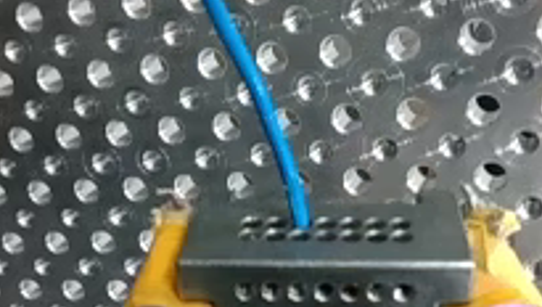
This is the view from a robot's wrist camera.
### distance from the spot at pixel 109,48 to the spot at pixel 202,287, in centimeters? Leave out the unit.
15.2

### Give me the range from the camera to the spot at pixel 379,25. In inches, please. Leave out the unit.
8.6

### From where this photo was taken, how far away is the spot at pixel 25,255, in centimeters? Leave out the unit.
30.4

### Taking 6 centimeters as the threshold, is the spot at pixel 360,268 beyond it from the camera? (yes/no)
Yes

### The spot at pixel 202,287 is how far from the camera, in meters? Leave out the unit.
0.118

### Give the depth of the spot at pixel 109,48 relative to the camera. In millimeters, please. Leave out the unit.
254

